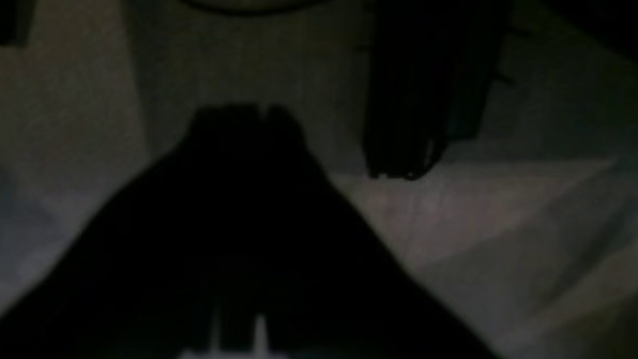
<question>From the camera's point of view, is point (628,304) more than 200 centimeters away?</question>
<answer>Nope</answer>
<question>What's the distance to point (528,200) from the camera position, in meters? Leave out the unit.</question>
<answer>0.871</answer>
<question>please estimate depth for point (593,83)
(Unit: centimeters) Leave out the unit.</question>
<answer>75.9</answer>
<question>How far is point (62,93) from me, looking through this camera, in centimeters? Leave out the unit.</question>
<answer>69.2</answer>
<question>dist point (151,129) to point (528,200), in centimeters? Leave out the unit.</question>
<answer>53.3</answer>
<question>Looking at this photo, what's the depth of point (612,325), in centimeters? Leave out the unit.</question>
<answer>104.4</answer>
